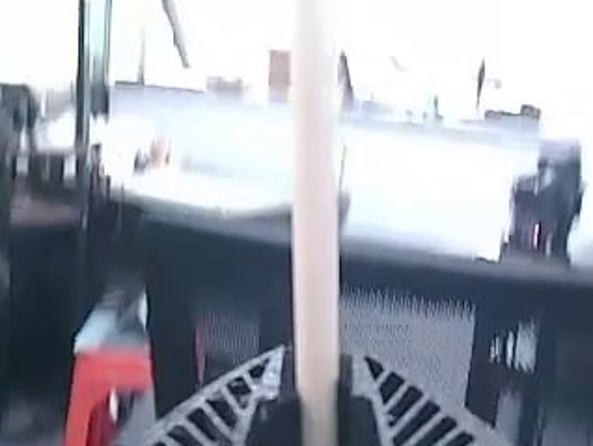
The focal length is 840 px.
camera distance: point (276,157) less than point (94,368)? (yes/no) No
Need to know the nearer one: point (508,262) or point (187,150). Point (508,262)
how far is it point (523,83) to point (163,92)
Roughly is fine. About 4ft
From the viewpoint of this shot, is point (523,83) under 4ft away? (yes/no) No
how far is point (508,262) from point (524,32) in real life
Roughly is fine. About 7ft
